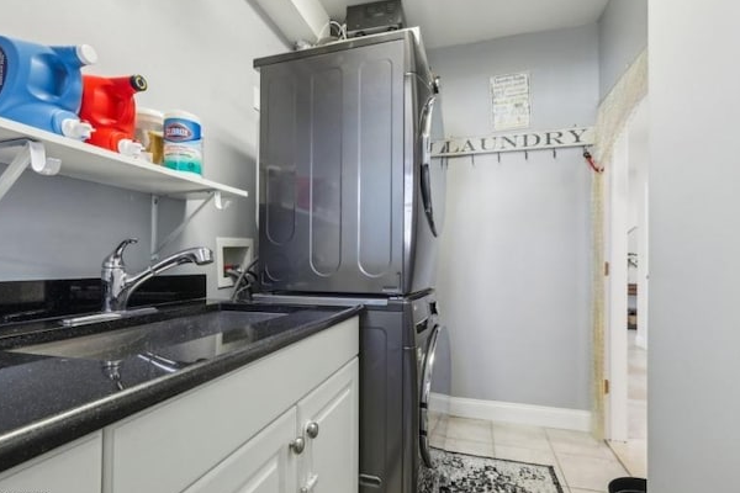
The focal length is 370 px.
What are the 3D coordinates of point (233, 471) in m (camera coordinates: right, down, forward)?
(-0.24, 0.40, 0.67)

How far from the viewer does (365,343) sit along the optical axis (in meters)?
1.35

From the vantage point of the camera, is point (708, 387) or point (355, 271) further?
point (355, 271)

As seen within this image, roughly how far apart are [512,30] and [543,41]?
24cm

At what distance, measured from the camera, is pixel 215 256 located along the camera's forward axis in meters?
1.67

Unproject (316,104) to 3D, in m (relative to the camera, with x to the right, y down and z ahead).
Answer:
(-0.22, -0.58, 1.52)

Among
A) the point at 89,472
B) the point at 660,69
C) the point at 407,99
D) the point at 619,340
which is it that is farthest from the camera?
the point at 619,340

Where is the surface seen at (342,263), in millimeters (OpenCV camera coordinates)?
(-107, 65, 1447)

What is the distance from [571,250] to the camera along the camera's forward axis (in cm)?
254

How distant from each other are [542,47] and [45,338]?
3.12m

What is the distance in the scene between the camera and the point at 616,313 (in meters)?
2.29

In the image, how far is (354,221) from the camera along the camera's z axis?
4.73ft

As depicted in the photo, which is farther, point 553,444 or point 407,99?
point 553,444

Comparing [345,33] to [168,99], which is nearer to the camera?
[168,99]

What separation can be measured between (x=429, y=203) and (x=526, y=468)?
158 cm

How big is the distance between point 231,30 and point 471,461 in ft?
8.48

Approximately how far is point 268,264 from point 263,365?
2.79 feet

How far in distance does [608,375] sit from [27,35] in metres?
3.07

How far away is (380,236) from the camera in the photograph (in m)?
1.40

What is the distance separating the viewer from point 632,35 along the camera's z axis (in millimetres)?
1928

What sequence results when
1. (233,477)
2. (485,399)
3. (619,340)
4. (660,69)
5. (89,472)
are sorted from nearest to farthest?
(89,472), (233,477), (660,69), (619,340), (485,399)

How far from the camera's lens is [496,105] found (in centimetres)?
272

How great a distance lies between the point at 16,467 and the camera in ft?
1.18
